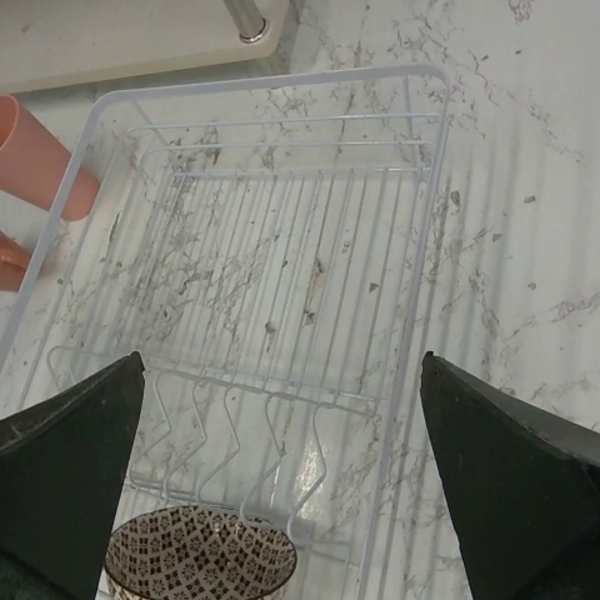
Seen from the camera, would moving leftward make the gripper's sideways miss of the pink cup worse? no
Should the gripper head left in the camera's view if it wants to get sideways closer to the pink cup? yes
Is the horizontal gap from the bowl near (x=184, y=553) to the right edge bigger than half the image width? yes
